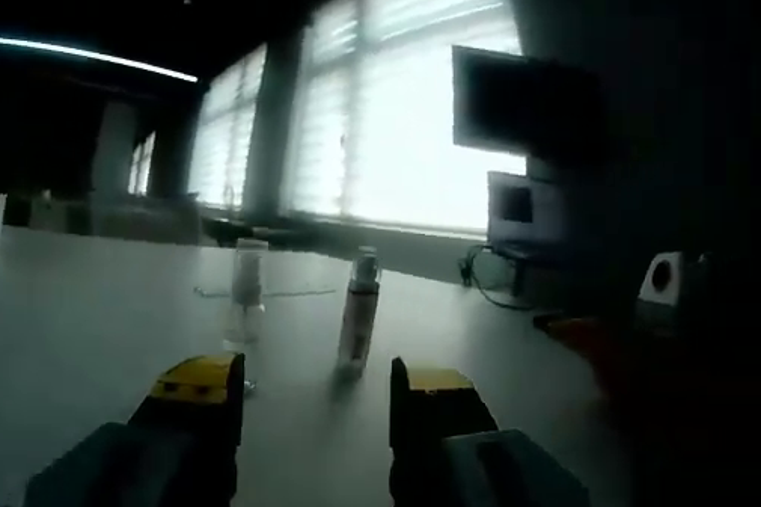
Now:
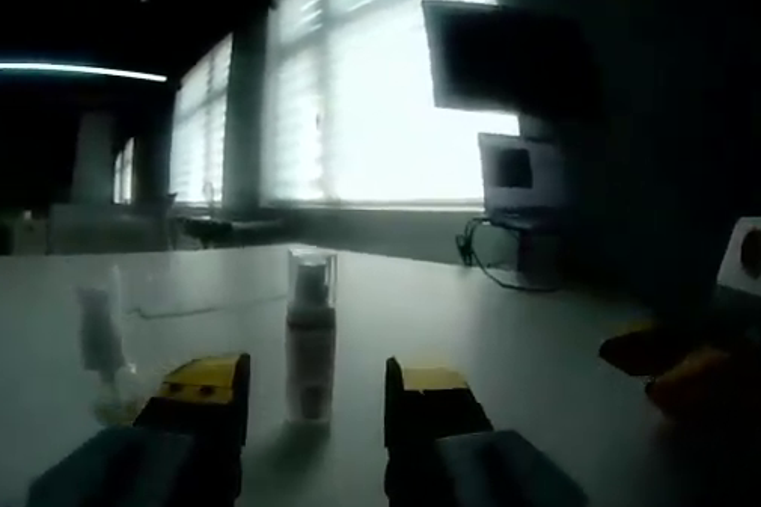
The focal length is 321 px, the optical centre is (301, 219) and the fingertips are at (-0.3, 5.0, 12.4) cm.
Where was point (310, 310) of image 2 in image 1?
[367, 283]
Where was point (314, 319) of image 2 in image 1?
[370, 288]
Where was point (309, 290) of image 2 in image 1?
[367, 271]
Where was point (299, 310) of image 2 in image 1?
[358, 282]
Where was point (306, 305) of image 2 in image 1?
[364, 280]
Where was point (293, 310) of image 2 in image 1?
[353, 282]
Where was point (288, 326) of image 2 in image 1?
[349, 294]
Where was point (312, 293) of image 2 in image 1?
[367, 272]
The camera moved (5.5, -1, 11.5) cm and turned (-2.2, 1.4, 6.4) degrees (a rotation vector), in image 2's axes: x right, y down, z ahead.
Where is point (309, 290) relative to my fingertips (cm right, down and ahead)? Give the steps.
In image 1: (367, 271)
Lens distortion: too large to triangulate
Depth by eye ≈ 17.6 cm
Right of the camera = (x - centre x) × depth / focal length = (309 - 301) × 17.6 / 321 = 0.4 cm
Down from the camera = (y - centre y) × depth / focal length = (290 - 219) × 17.6 / 321 = 3.9 cm
From the fingertips = (right, down, depth) - fingertips = (0.4, 3.9, 17.6) - (-0.3, 5.0, 12.4) = (0.7, -1.1, 5.2) cm
Between the fingers? no
